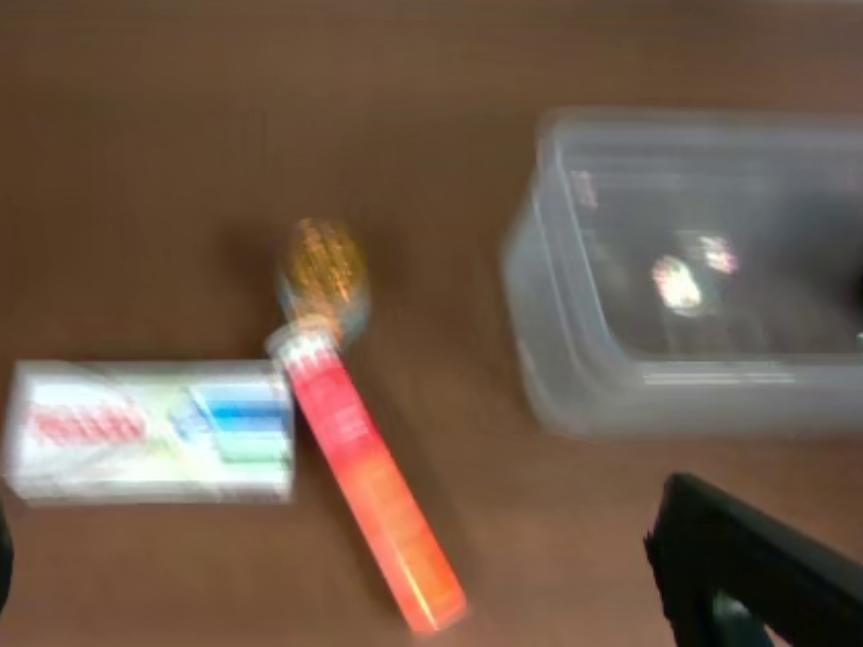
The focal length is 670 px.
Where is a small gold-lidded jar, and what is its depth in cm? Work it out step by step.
Position in the image: (323, 268)
Edge pixels: (280, 282), (366, 282)
Apparent size = 366 - 280 = 86 px
Real size ≈ 4.5 cm
Distance = focal length · real size / apparent size = 670 · 4.5 / 86 = 35.1 cm
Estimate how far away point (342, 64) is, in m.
0.49
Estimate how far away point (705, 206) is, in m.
0.37
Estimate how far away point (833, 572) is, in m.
0.07
